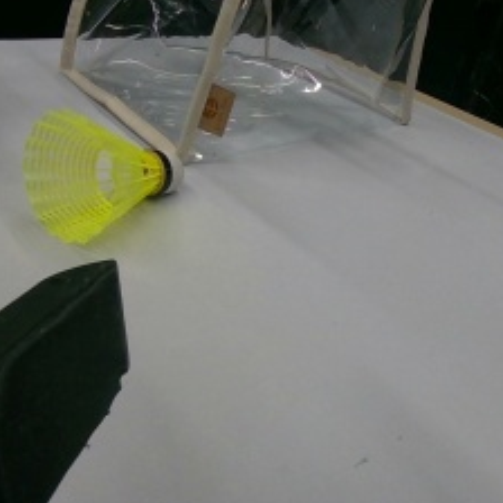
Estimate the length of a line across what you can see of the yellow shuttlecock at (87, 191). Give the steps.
Real size ≈ 6.1 cm
Endpoints: (65, 241), (114, 135)
Apparent size = √((114 - 65)² + (241 - 135)²) = 117 px
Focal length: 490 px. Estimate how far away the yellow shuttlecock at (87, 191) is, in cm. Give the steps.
Depth = focal length × real size / apparent size = 490 × 6.1 / 117 = 25.5 cm
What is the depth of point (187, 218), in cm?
28.2
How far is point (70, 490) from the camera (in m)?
0.150
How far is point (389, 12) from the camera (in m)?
0.424
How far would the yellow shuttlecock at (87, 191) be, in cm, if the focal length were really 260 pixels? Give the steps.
Depth = focal length × real size / apparent size = 260 × 6.1 / 117 = 13.6 cm
